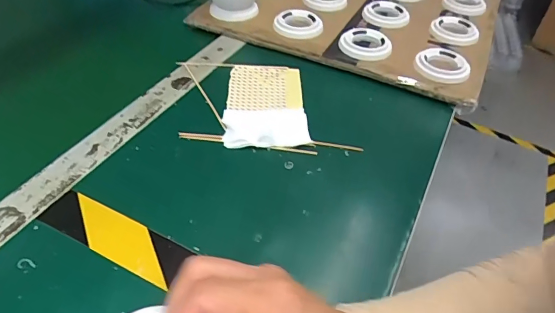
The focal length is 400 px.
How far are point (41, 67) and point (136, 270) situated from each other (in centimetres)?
64.5

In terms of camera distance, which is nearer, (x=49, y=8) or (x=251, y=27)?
(x=251, y=27)

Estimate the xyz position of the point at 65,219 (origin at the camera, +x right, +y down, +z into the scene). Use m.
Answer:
(-0.187, 0.056, 0.361)

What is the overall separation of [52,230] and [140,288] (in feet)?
0.330

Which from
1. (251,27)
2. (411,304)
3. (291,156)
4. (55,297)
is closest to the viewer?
(411,304)

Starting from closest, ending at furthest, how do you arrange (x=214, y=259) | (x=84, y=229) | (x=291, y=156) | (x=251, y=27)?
1. (x=214, y=259)
2. (x=84, y=229)
3. (x=291, y=156)
4. (x=251, y=27)

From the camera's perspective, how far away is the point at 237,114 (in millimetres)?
466

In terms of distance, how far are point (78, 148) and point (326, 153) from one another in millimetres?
259

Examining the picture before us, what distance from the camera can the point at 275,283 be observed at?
0.202 meters

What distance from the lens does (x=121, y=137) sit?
1.441ft

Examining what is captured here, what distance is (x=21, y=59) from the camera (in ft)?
2.607

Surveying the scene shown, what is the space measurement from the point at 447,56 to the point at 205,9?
370mm

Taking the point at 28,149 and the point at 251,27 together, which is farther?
the point at 28,149

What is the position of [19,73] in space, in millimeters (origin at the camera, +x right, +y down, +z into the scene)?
(-507, -163, 813)

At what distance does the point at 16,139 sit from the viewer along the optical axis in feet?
2.896

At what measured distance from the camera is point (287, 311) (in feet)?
0.647

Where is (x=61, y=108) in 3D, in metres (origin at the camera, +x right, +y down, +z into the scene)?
(-0.449, -0.100, 0.854)

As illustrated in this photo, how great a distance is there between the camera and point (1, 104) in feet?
2.768

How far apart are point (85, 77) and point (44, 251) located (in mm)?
556

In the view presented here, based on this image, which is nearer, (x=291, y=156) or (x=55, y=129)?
(x=291, y=156)

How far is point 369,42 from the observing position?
58.4 centimetres

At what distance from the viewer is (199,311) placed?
19.4 cm

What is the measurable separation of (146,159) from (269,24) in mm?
303
